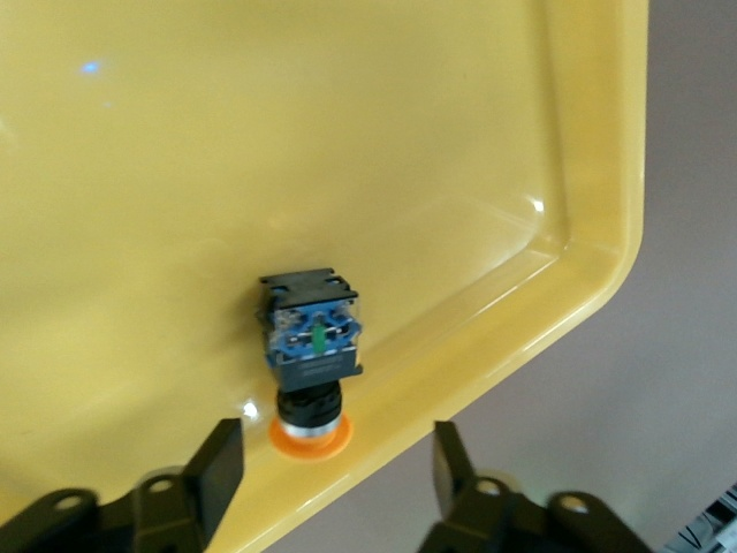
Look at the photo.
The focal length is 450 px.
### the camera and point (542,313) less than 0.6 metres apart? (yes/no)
yes

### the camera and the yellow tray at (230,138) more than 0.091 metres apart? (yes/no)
yes

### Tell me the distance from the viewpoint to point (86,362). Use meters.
About 0.171 metres from the camera.

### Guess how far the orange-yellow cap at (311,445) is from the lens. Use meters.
It's about 0.201 metres away.

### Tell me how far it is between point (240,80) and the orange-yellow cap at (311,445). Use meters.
I'd say 0.153 metres.

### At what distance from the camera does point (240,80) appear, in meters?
Maybe 0.154 metres.

